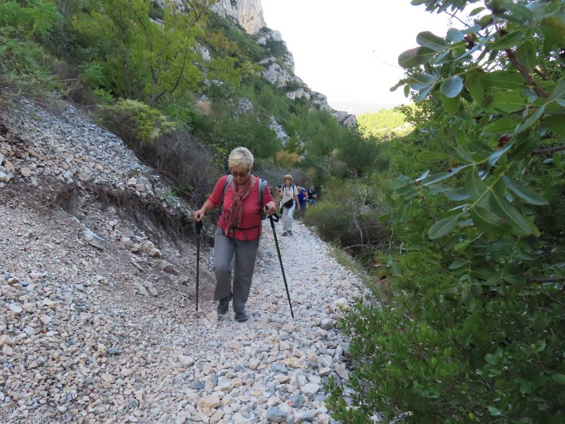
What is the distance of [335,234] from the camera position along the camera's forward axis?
12505 millimetres

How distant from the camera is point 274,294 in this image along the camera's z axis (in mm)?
5491

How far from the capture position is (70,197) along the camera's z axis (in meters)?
5.12

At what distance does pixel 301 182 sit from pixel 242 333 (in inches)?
615

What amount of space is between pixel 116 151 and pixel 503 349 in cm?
669

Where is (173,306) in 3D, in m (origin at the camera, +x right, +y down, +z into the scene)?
(-1.34, 1.16, 4.59)

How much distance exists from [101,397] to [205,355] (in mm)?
991

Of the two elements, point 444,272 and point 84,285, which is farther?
point 84,285

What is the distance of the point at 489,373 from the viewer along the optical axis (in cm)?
136

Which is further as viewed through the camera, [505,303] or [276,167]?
[276,167]

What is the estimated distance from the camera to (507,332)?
152 centimetres

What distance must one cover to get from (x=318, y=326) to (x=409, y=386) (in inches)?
110

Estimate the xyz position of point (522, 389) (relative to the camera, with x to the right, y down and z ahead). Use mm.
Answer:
(730, 542, 1178)

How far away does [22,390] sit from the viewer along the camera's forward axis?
107 inches

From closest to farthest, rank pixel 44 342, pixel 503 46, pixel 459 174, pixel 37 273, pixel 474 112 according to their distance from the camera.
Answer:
1. pixel 503 46
2. pixel 474 112
3. pixel 459 174
4. pixel 44 342
5. pixel 37 273

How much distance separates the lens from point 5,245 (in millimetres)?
3798

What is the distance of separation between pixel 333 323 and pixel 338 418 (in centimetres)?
267

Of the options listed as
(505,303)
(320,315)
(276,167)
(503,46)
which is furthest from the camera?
(276,167)

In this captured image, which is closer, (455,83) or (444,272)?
(455,83)

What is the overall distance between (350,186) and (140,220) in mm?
11680

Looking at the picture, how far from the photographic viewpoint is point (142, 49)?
874 centimetres

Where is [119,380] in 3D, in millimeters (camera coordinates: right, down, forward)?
(-1377, 1417, 3155)

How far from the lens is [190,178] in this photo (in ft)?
24.8
